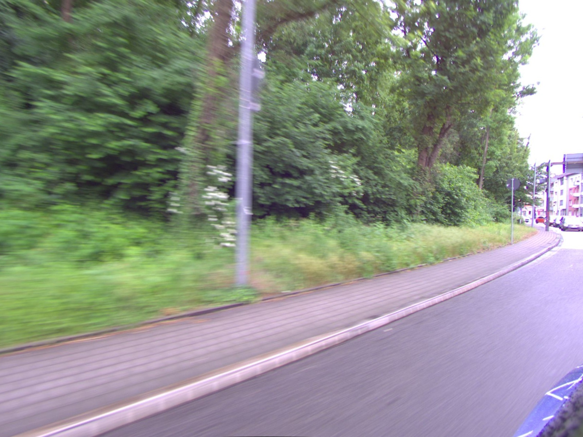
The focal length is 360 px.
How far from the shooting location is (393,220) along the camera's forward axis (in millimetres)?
16382

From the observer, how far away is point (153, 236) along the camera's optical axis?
8032 mm

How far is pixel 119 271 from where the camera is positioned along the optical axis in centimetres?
519

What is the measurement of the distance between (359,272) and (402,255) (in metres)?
2.23

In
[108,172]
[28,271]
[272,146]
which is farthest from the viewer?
[272,146]

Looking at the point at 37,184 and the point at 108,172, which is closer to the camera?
the point at 37,184

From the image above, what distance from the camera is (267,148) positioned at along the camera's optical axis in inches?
434

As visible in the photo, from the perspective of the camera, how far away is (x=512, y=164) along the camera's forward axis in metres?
38.4

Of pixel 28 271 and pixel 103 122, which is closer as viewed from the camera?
pixel 28 271

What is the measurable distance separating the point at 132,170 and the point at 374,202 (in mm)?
11379

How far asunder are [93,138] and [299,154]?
6199 millimetres

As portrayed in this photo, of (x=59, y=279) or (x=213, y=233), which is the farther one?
(x=213, y=233)

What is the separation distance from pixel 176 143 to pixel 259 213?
418 centimetres

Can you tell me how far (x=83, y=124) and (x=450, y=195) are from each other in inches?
709

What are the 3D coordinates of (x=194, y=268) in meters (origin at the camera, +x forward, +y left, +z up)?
(5.98, 1.63, -0.81)

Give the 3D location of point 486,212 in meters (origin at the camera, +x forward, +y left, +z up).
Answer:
(29.70, -15.33, 0.48)

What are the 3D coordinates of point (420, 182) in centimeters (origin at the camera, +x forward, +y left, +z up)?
(1642, -567, 153)

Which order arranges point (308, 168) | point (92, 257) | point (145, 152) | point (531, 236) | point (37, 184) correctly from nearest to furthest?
point (92, 257) → point (37, 184) → point (145, 152) → point (308, 168) → point (531, 236)

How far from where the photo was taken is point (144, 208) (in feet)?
30.5

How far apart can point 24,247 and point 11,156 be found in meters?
4.14

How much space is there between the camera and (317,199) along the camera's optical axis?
470 inches

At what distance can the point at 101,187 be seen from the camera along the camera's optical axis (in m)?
8.77

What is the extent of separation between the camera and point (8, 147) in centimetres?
836
